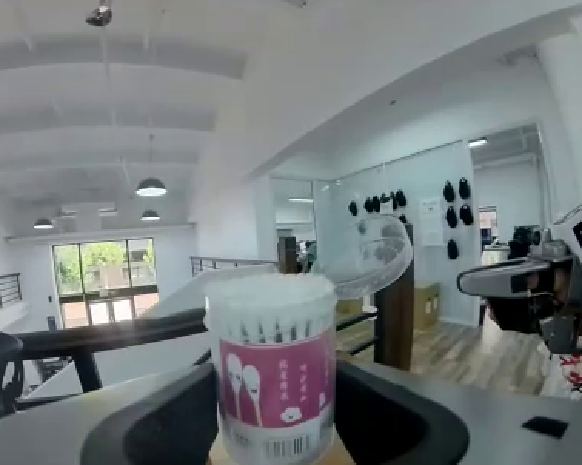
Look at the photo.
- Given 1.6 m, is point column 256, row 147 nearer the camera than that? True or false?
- false
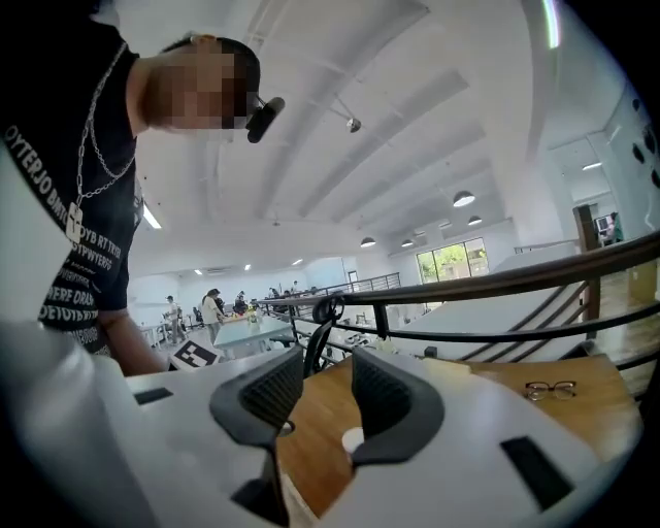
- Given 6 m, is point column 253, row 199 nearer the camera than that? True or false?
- true
